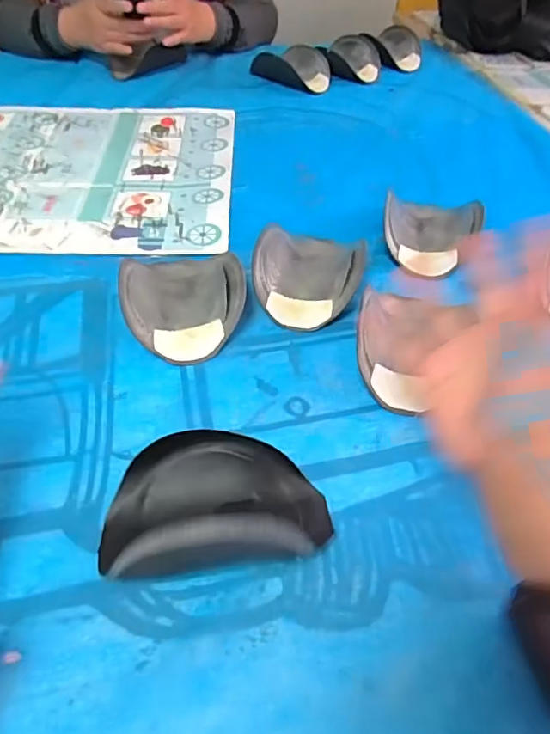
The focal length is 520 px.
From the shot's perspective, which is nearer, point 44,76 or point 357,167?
point 357,167

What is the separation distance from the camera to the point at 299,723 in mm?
294

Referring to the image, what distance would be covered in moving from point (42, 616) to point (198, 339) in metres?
0.253

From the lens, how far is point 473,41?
1.106m

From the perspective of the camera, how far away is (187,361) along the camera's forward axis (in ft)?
1.570

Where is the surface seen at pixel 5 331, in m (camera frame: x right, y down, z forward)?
(-0.257, -0.034, 0.498)

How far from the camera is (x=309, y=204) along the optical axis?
669mm

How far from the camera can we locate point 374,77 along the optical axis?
1.022m

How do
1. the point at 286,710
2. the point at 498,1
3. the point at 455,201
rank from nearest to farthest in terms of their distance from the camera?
the point at 286,710 → the point at 455,201 → the point at 498,1

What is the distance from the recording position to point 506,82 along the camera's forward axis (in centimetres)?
101.9

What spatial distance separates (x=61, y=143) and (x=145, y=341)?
1.578 feet

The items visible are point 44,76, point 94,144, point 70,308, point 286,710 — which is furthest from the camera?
point 44,76

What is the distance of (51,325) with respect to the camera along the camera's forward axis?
0.508m

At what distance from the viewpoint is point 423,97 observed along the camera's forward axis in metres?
0.935

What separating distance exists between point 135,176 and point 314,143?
27.0 centimetres

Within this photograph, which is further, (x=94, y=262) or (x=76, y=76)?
(x=76, y=76)

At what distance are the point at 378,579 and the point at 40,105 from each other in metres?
0.925

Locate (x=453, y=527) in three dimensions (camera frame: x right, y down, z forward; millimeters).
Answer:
(127, 114, 371)

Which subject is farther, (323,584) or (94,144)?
(94,144)

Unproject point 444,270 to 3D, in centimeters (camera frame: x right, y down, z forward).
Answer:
(18.2, -10.4, 55.9)

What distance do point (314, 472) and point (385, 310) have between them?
188mm

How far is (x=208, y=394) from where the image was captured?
1.495 ft
